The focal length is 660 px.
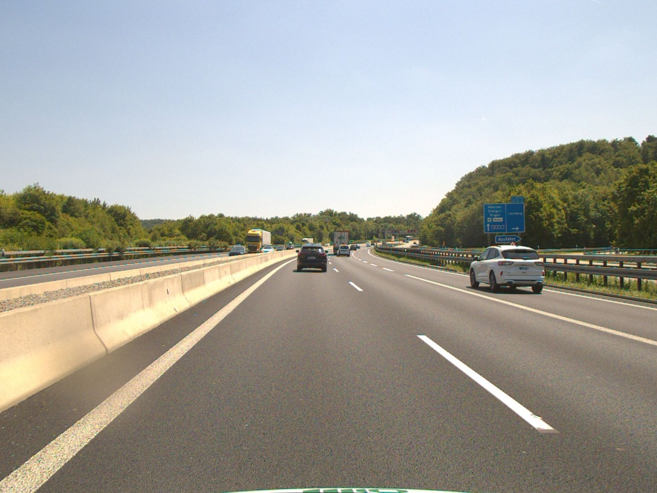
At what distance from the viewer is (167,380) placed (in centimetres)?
748

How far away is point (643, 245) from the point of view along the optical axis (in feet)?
211

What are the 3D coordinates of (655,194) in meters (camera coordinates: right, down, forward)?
(29.87, -4.58, 60.94)

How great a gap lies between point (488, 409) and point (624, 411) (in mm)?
1314

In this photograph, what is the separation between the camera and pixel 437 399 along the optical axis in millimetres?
6776

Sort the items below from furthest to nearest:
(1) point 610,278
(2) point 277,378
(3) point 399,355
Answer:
(1) point 610,278 > (3) point 399,355 > (2) point 277,378

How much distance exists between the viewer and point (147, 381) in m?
7.52

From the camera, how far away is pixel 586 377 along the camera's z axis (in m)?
8.01

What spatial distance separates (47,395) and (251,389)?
2.08 m

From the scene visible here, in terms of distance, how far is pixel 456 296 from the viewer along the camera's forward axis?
21.3m

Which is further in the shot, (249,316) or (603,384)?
(249,316)

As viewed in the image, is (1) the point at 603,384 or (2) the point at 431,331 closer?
(1) the point at 603,384

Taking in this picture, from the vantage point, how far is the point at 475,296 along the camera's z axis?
21386 millimetres

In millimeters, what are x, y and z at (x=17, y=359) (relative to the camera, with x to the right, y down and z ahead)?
(-3142, 1087, 6658)

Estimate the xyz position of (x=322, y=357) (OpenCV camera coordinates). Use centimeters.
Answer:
(-8, 149, 940)

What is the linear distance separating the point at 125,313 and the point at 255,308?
5.83m

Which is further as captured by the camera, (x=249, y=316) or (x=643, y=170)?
(x=643, y=170)

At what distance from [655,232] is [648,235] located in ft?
9.90

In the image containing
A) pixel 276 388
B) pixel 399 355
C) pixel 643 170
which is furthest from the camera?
pixel 643 170

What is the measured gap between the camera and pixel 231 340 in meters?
10.8

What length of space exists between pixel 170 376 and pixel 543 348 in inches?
233

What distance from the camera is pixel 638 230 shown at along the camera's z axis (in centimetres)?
6674

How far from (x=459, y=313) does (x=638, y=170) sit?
59860 millimetres
